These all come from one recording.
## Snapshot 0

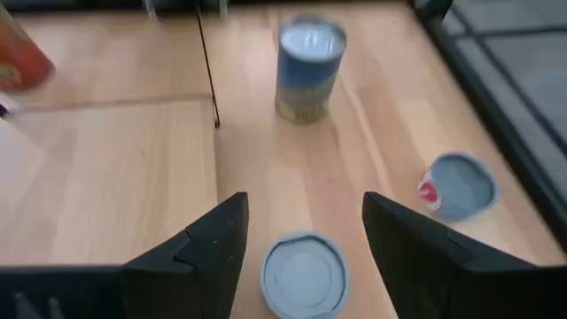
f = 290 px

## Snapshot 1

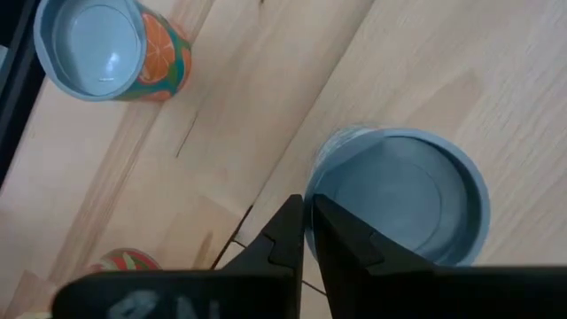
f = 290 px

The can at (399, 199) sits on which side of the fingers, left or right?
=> right
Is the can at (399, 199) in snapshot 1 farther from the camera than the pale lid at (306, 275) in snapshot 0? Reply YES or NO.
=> NO.
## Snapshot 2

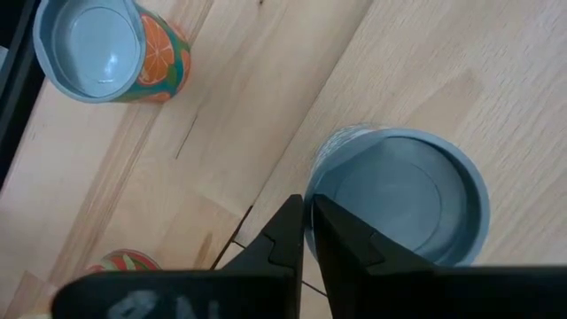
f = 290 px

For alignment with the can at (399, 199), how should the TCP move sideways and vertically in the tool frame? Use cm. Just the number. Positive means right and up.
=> 3.5, 0.2
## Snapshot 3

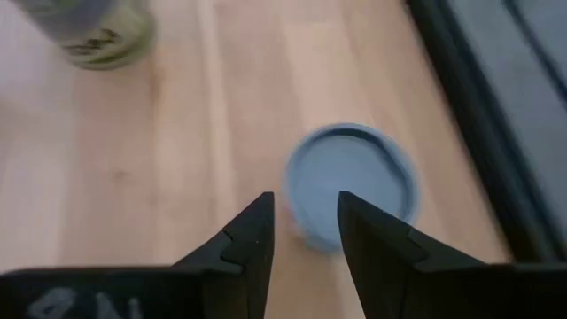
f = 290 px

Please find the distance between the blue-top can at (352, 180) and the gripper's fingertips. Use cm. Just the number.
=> 4.8
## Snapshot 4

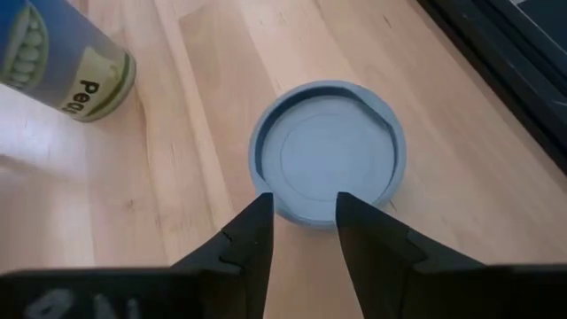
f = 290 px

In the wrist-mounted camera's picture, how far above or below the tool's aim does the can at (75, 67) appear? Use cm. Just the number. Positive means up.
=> 4.7
